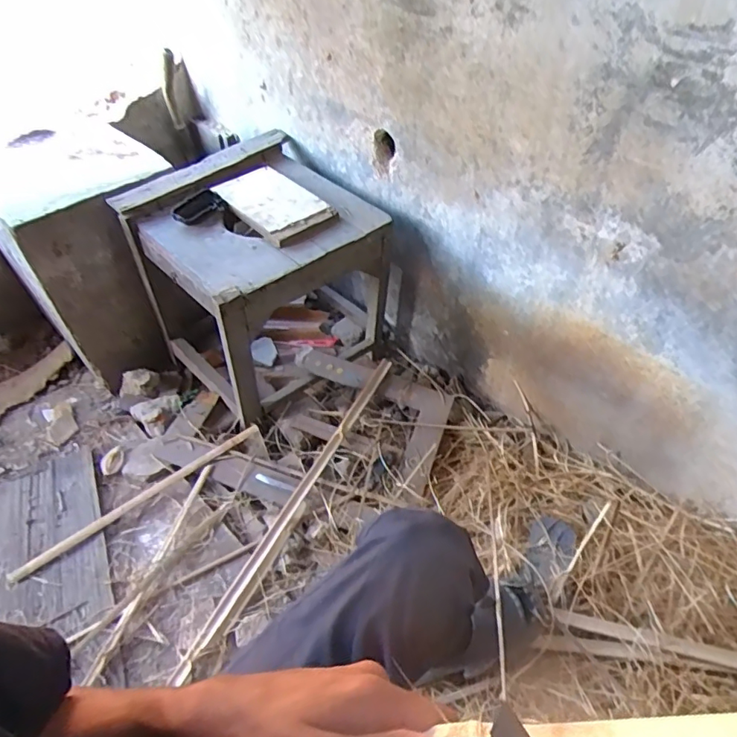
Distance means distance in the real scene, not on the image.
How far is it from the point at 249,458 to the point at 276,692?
2.981ft

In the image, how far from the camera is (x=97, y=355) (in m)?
1.303

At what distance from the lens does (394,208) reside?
118.3 cm

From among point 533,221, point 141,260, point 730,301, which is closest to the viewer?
point 730,301

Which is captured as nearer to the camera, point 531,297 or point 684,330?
point 684,330

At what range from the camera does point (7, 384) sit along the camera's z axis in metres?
1.350

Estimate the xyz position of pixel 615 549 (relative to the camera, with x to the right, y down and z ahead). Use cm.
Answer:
(46.4, 34.1, 98.2)

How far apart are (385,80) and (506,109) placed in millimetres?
271

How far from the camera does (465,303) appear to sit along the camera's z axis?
3.847ft

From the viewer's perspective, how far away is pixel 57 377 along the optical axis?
52.88 inches

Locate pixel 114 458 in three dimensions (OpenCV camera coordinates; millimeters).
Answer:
(-577, 205, 1188)

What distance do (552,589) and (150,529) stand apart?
79.7 centimetres

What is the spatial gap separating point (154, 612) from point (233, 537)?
7.43 inches

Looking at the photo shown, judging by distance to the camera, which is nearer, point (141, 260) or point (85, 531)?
point (85, 531)

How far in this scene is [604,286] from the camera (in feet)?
2.985

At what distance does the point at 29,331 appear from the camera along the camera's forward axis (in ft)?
4.798

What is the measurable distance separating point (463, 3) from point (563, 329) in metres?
0.582

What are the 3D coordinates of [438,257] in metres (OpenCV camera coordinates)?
(0.154, -0.245, 1.157)

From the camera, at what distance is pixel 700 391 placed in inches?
34.66

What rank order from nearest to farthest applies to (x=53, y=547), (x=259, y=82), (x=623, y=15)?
(x=623, y=15) < (x=53, y=547) < (x=259, y=82)

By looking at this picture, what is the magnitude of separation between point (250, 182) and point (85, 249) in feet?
1.272

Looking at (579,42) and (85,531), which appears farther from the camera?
(85,531)

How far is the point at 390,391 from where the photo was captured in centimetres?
127.9
